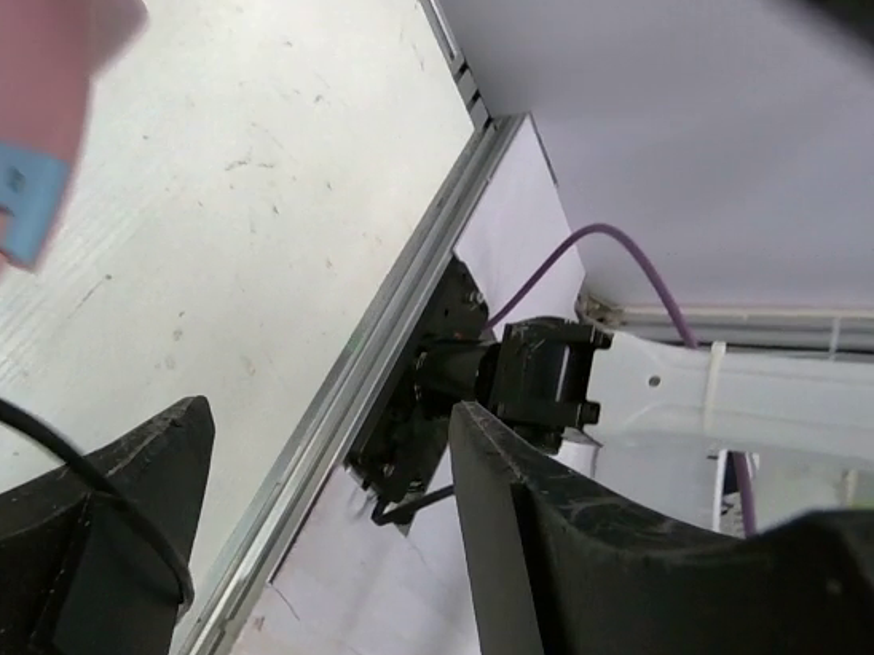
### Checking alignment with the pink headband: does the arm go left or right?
Left

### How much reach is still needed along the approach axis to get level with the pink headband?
5.0 cm

